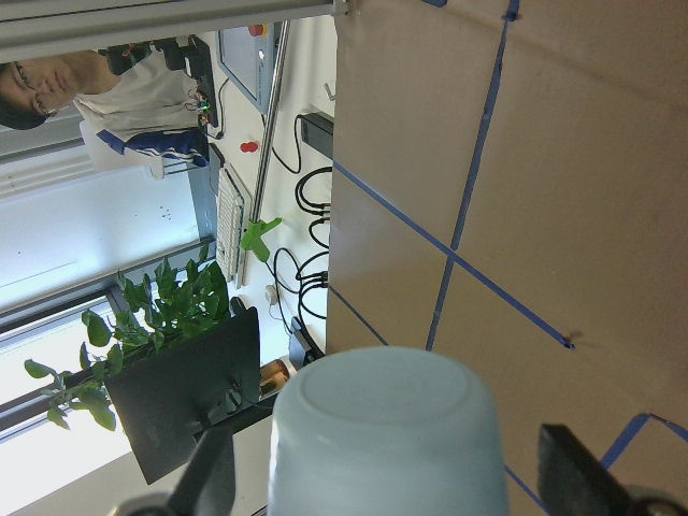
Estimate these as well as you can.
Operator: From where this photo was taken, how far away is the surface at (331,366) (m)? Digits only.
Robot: 0.138
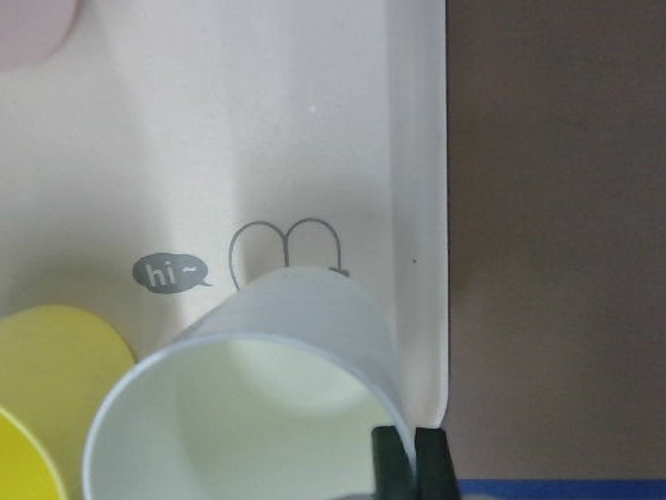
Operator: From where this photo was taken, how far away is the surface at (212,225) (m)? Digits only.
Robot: 0.243
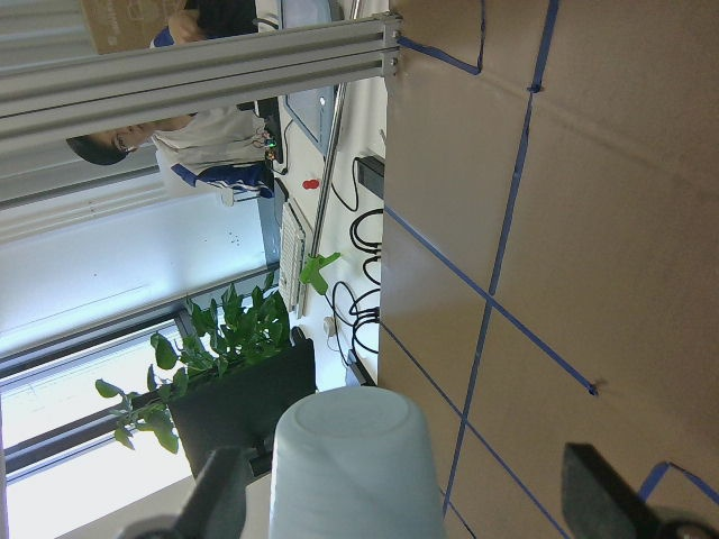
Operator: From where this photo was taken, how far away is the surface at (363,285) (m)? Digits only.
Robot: 1.122
